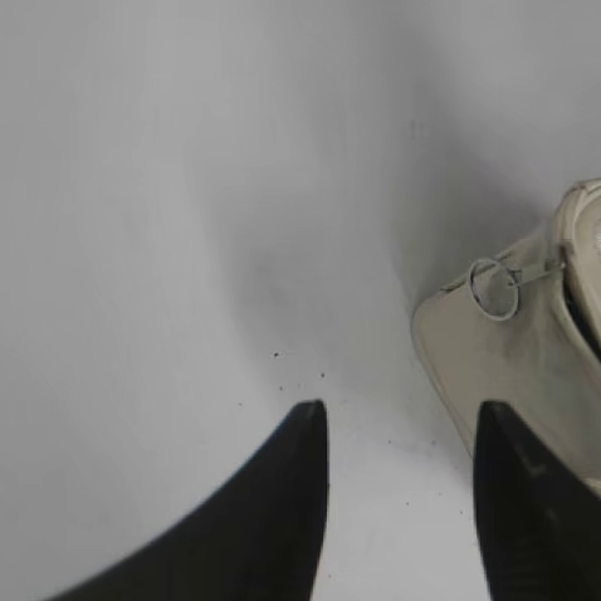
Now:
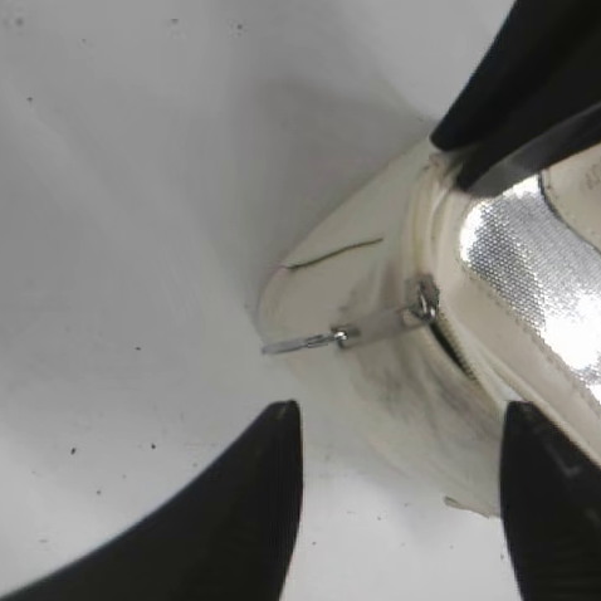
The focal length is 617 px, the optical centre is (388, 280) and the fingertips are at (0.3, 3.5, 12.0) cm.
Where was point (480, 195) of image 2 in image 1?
out of view
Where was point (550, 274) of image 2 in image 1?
out of view
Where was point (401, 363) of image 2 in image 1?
[530, 310]
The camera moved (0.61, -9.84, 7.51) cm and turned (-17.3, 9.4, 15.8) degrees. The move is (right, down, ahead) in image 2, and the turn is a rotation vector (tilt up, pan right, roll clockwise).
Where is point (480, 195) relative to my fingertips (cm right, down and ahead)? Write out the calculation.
Match in image 1: out of view, so can't triangulate
Depth by eye ≈ 16.9 cm
Right of the camera = (x − centre x) × depth / focal length = (480 − 388) × 16.9 / 617 = 2.5 cm
Down from the camera = (y − centre y) × depth / focal length = (195 − 280) × 16.9 / 617 = -2.3 cm
Offset = (right, down, depth) − fingertips = (2.5, -2.3, 16.9) − (0.3, 3.5, 12.0) = (2.2, -5.8, 4.9) cm
If I closed now, would that point be between the fingertips? no
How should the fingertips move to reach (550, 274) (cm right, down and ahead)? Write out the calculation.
Match in image 1: out of view, so can't triangulate
Depth by eye ≈ 17.9 cm
Right of the camera = (x − centre x) × depth / focal length = (550 − 388) × 17.9 / 617 = 4.7 cm
Down from the camera = (y − centre y) × depth / focal length = (274 − 280) × 17.9 / 617 = -0.2 cm
Offset = (right, down, depth) − fingertips = (4.7, -0.2, 17.9) − (0.3, 3.5, 12.0) = (4.4, -3.7, 5.9) cm
If I closed now, would that point be between the fingertips? no
